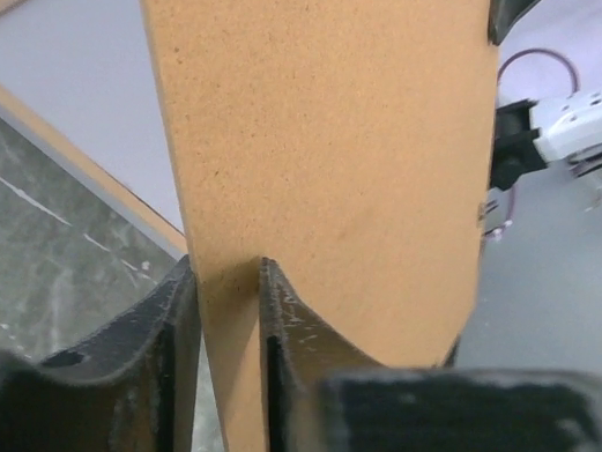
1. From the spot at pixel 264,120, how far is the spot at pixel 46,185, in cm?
36.1 centimetres
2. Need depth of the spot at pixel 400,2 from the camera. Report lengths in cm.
20.6 centimetres
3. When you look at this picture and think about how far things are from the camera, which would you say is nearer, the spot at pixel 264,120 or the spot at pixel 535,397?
the spot at pixel 535,397
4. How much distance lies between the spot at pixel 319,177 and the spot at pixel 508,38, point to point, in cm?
81.3 centimetres
